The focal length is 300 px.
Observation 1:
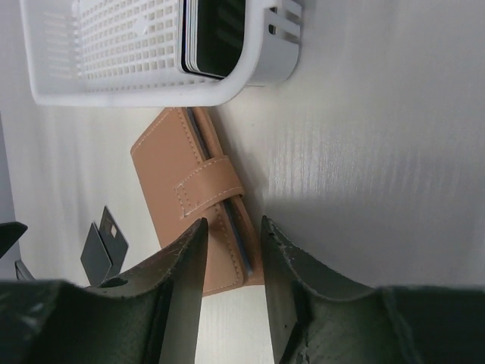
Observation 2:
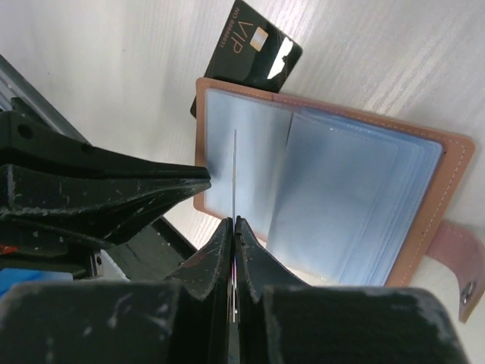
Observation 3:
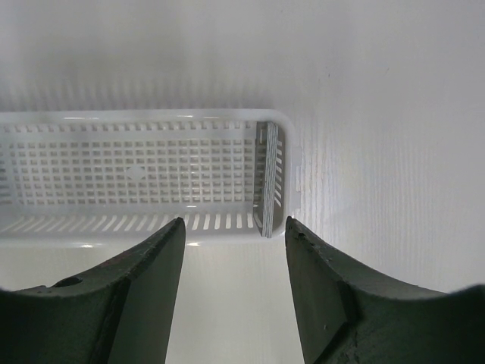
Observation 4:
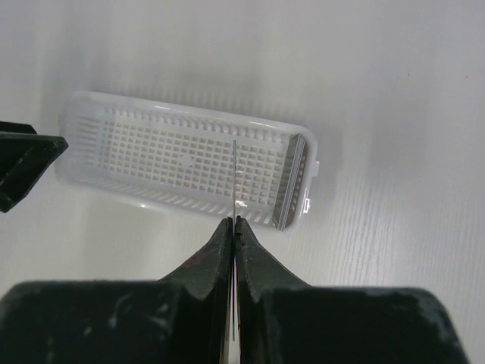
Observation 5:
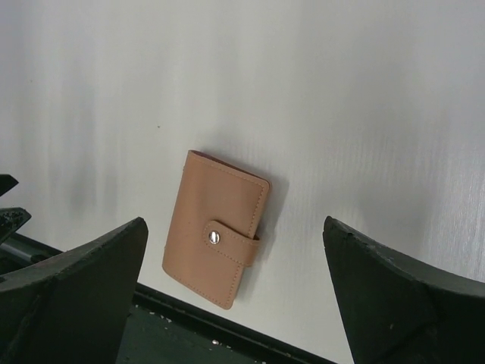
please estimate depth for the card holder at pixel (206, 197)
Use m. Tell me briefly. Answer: About 0.222 m.
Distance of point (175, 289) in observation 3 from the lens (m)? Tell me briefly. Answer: Looks like 0.127 m.
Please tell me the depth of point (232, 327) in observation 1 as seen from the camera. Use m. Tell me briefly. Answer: Close to 0.181 m.
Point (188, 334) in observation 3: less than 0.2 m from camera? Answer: No
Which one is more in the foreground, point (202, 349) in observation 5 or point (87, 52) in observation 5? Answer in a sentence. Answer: Point (202, 349) in observation 5 is closer to the camera.
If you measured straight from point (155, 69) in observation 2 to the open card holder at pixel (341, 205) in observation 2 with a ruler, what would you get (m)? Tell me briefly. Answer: Somewhere around 0.175 m.
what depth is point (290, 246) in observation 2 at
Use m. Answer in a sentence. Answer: It's 0.191 m away.
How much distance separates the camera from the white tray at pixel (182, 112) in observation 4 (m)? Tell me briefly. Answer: 0.327 m or so.
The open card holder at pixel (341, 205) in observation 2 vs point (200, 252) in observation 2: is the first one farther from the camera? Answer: Yes
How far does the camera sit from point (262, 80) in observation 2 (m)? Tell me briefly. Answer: Approximately 0.180 m.
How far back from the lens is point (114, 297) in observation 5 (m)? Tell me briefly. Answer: Somewhere near 0.110 m.
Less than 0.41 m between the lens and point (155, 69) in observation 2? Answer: Yes
